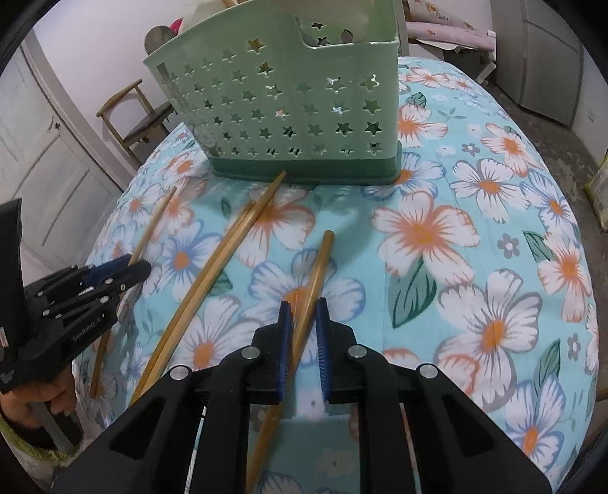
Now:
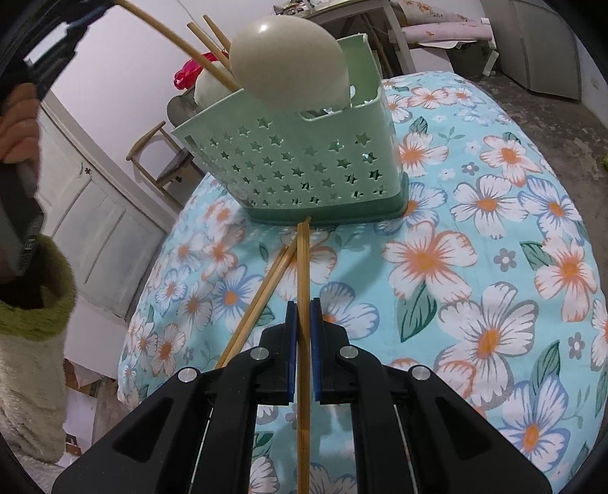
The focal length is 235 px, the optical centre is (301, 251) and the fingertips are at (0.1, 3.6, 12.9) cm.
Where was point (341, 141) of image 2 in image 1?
[343, 80]
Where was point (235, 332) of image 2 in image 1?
[183, 302]
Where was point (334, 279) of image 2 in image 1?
[310, 245]
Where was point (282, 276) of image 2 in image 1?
[246, 236]
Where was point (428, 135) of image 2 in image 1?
[426, 110]
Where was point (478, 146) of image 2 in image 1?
[480, 130]
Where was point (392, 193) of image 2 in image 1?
[387, 155]
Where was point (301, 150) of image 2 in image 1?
[293, 85]
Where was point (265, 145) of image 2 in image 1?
[249, 74]
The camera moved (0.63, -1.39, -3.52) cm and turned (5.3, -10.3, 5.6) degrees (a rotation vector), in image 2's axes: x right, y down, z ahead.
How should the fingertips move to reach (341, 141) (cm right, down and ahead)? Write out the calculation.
Same point in image 1: (343, 80)
Lens distortion: too large to triangulate
Depth by eye ≈ 13.6 cm
Right of the camera ≈ 2.5 cm
Down from the camera ≈ -7.0 cm
From the fingertips = (right, down, depth) − fingertips = (2.5, -7.0, 13.6) − (0.1, 3.6, 12.9) = (2.4, -10.6, 0.7) cm
Between the fingers? no
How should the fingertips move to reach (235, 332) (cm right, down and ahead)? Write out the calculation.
Same point in image 1: (183, 302)
Lens distortion: too large to triangulate
Depth by eye ≈ 18.6 cm
Right of the camera ≈ -5.5 cm
Down from the camera ≈ 6.9 cm
From the fingertips = (right, down, depth) − fingertips = (-5.5, 6.9, 18.6) − (0.1, 3.6, 12.9) = (-5.6, 3.3, 5.7) cm
Between the fingers? no
